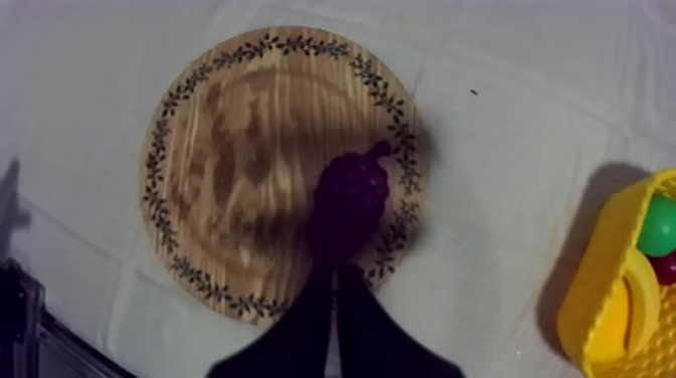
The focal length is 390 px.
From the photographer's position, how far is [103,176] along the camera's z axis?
40.1 centimetres

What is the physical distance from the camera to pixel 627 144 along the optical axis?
1.182 ft

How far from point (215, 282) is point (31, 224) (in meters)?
0.309

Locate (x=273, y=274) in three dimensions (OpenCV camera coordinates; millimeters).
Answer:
(-75, 83, 373)

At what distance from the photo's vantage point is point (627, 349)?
33.5cm

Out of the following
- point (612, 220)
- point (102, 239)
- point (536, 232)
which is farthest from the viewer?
point (102, 239)

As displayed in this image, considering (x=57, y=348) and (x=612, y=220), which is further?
(x=57, y=348)

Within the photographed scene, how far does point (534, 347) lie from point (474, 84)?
0.281 metres

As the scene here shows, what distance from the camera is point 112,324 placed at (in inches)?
15.25

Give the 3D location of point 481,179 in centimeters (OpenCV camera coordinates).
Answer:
(12.9, -1.1, 37.0)

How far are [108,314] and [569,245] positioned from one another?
20.78 inches

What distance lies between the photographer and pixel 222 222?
1.262ft

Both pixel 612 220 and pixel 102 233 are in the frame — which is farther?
pixel 102 233

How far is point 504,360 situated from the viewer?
1.161ft

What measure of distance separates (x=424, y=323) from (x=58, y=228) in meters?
0.458

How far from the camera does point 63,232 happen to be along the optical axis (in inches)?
15.81

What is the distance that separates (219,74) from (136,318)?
0.957 ft

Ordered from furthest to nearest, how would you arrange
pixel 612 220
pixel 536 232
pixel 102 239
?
pixel 102 239 > pixel 536 232 > pixel 612 220

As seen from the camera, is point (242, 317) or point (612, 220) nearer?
point (612, 220)

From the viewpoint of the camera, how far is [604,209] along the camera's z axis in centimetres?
33.9

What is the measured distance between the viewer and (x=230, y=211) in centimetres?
38.5

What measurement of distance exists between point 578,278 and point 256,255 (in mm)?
324

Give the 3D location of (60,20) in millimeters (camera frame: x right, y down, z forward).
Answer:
(-435, -257, 430)
